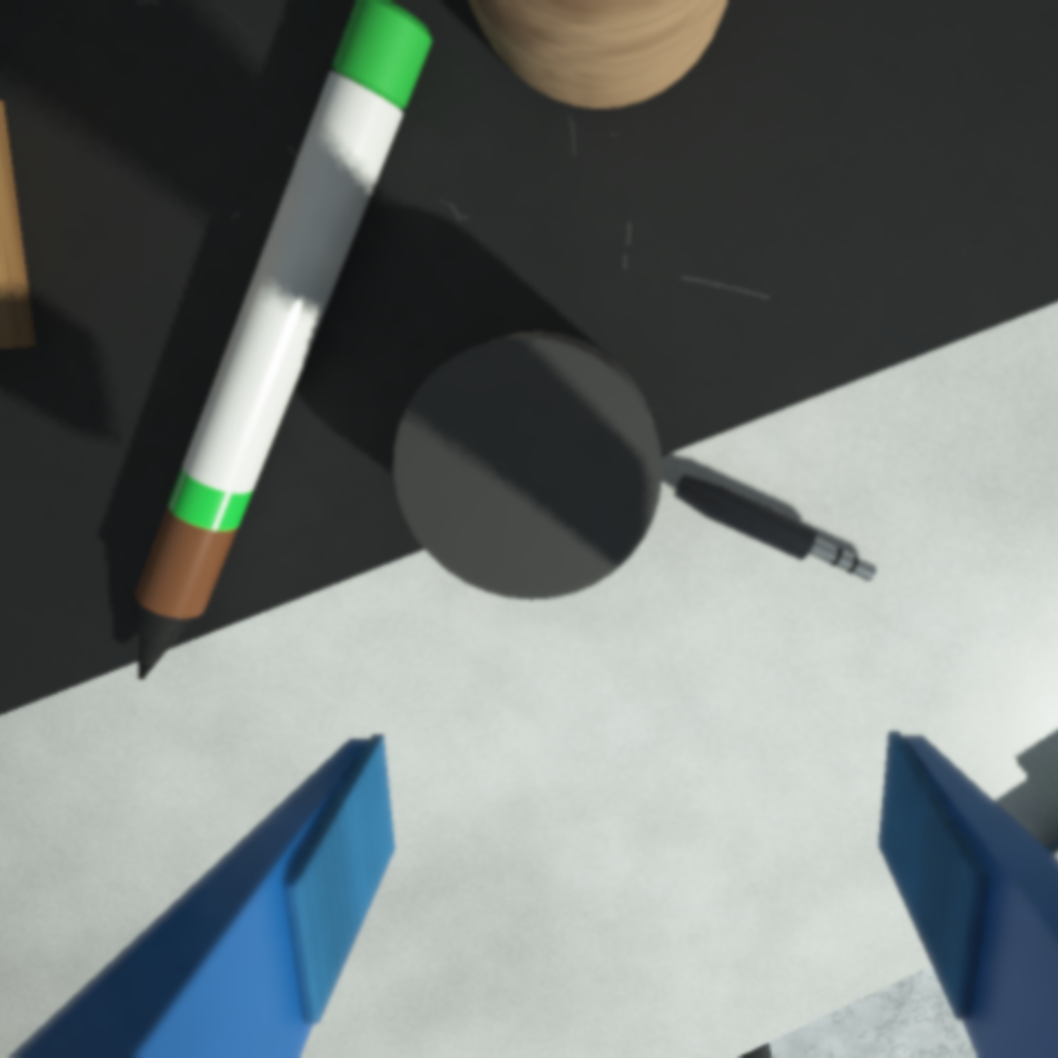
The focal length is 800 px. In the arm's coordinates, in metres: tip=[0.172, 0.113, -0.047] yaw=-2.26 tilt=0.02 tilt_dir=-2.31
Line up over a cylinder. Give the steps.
Cylinder: at (530, 466)
Spot straight below the gripper: (629, 631)
Error right in the picture ≈ -0.015 m
Error up in the picture ≈ 0.037 m
Picture right, in the arm's axes = (cos(yaw), sin(yaw)) = (cos(-2.26), sin(-2.26)) = (-0.636, -0.772)
Picture up, in the arm's axes = (-sin(yaw), cos(yaw)) = (0.772, -0.636)
Move = error right × picture right + error up × picture up = -0.015 × (-0.636, -0.772) + 0.037 × (0.772, -0.636) = (0.038, -0.012) m
New position = tip + move = (0.172, 0.113) + (0.038, -0.012) = (0.210, 0.101) m
Distance to move = √(0.038² + (-0.012)²) = 0.040 m
Lined up before moving (within 0.02 m)? 0.040 ≥ 0.02, so no
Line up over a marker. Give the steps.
Marker: at (281, 316)
Spot straight below the gripper: (629, 631)
Error right in the picture ≈ -0.054 m
Error up in the picture ≈ 0.059 m
Picture right, in the arm's axes = (cos(yaw), sin(yaw)) = (cos(-2.26), sin(-2.26)) = (-0.636, -0.772)
Picture up, in the arm's axes = (-sin(yaw), cos(yaw)) = (0.772, -0.636)
Move = error right × picture right + error up × picture up = -0.054 × (-0.636, -0.772) + 0.059 × (0.772, -0.636) = (0.080, 0.004) m
New position = tip + move = (0.172, 0.113) + (0.080, 0.004) = (0.252, 0.117) m
Distance to move = √(0.080² + 0.004²) = 0.080 m
Lined up before moving (within 0.02 m)? 0.080 ≥ 0.02, so no
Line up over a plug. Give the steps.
Plug: at (765, 525)
Spot straight below the gripper: (629, 631)
Error right in the picture ≈ 0.025 m
Error up in the picture ≈ 0.023 m
Picture right, in the arm's axes = (cos(yaw), sin(yaw)) = (cos(-2.26), sin(-2.26)) = (-0.636, -0.772)
Picture up, in the arm's axes = (-sin(yaw), cos(yaw)) = (0.772, -0.636)
Move = error right × picture right + error up × picture up = 0.025 × (-0.636, -0.772) + 0.023 × (0.772, -0.636) = (0.002, -0.034) m
New position = tip + move = (0.172, 0.113) + (0.002, -0.034) = (0.174, 0.079) m
Distance to move = √(0.002² + (-0.034)²) = 0.034 m
Lined up before moving (within 0.02 m)? 0.034 ≥ 0.02, so no
